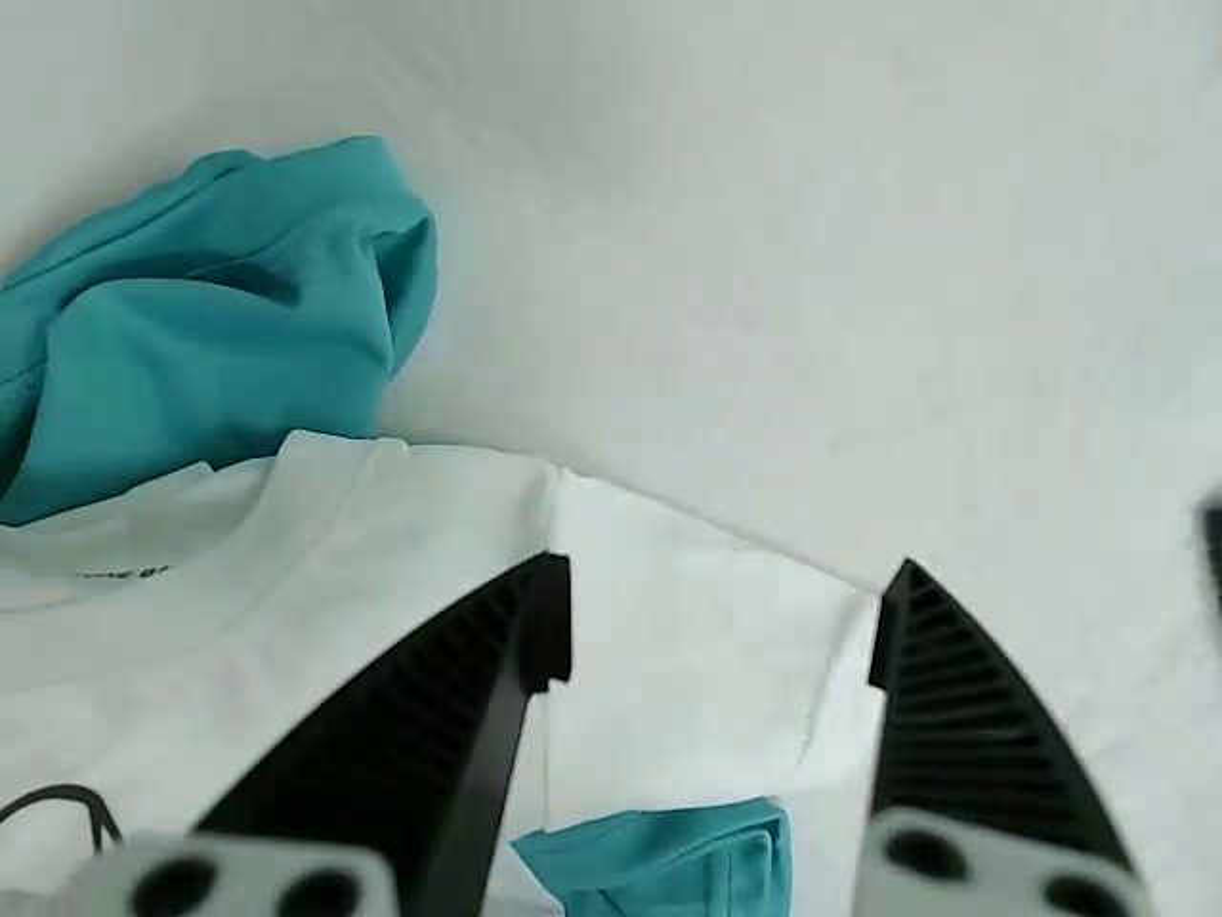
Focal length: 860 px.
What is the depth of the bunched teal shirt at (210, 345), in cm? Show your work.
Real span ≈ 6.9 cm
Edges: (168, 181), (240, 460)
Apparent span = sqrt((240 - 168)^2 + (460 - 181)^2) = 288 px
Distance from the camera = focal length * real span / apparent span = 860 * 6.9 / 288 = 20.6 cm
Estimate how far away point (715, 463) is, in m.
0.239
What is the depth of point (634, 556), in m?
0.233
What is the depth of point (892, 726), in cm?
9.4
